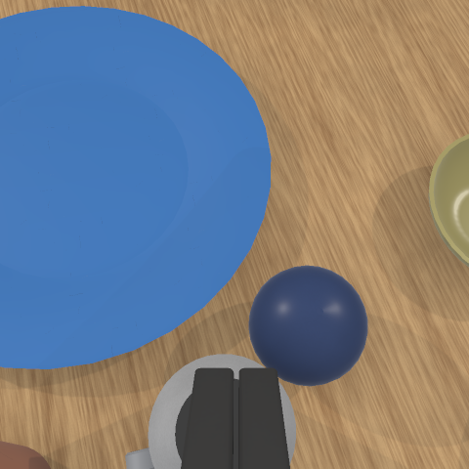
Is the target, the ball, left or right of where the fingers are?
right
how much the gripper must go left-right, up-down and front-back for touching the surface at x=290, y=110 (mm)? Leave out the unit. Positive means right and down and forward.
41, -34, 299
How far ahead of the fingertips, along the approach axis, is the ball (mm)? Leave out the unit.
134
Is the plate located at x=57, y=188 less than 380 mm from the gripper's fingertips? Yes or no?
Yes
